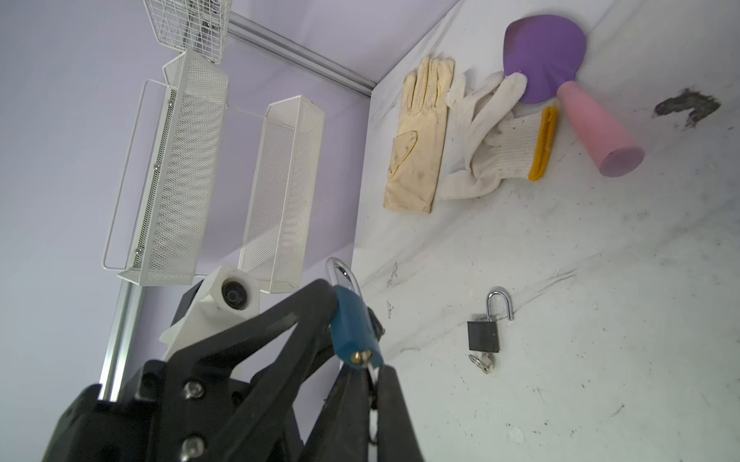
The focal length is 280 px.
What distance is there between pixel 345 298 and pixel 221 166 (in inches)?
21.52

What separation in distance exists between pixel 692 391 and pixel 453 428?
0.714ft

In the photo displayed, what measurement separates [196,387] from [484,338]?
26.7 centimetres

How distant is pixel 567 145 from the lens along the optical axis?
25.6cm

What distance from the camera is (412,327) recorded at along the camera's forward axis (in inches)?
16.33

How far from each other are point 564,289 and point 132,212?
0.633 metres

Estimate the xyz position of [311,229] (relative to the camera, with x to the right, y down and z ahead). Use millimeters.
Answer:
(-136, -3, 644)

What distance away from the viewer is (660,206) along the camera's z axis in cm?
19.4

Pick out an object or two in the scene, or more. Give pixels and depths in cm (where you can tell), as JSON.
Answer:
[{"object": "brass keyhole", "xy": [358, 356], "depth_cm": 10.4}, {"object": "blue padlock", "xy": [353, 322], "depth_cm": 10.6}, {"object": "black padlock", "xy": [484, 336], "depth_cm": 29.3}, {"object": "thin silvery key", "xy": [373, 380]}]

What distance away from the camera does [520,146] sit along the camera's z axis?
0.288 meters

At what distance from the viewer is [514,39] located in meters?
0.303

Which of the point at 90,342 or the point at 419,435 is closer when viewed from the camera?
the point at 419,435

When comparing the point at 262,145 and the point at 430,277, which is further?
the point at 262,145

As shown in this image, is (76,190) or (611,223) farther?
(76,190)

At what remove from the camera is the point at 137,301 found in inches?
18.71

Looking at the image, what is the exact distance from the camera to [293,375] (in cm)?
9.3

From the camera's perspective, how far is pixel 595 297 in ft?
0.726

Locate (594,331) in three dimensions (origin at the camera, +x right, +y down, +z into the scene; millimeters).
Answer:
(176, 74, 219)
